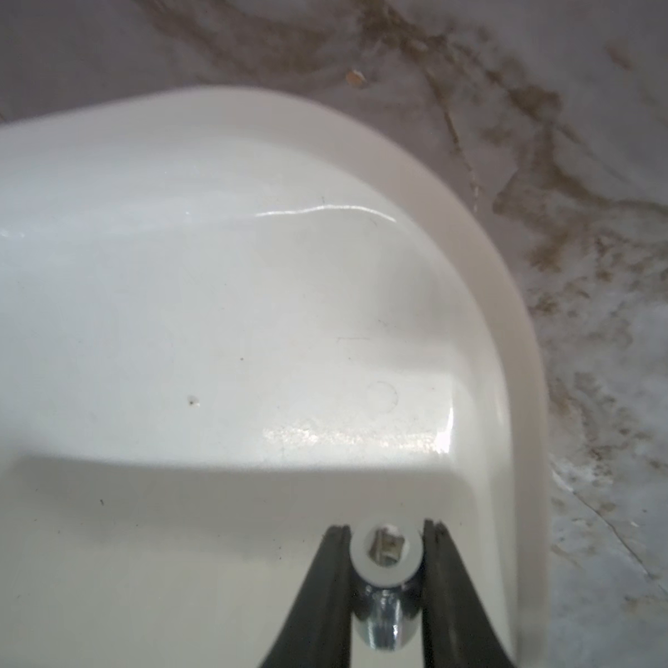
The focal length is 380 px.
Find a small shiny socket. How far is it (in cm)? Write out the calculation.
Location: (372, 548)
Endpoints: (353, 585), (421, 585)
Size in the image = 421 - 353 = 68 px
True size ~ 1.4 cm
Distance from the camera = focal length * true size / size in the image = 380 * 1.4 / 68 = 7.8 cm
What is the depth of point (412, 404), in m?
0.134
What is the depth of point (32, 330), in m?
0.153
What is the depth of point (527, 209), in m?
0.109
